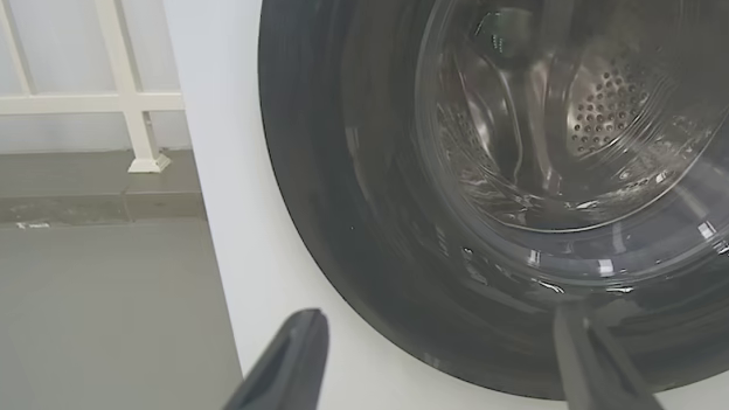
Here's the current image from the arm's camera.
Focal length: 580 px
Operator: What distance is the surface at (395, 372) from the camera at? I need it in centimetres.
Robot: ~48.9 centimetres.
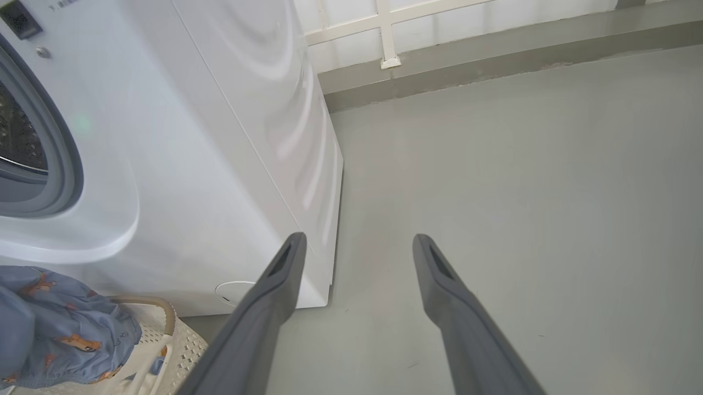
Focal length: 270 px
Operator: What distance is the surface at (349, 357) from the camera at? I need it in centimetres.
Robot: ~39.3 centimetres.
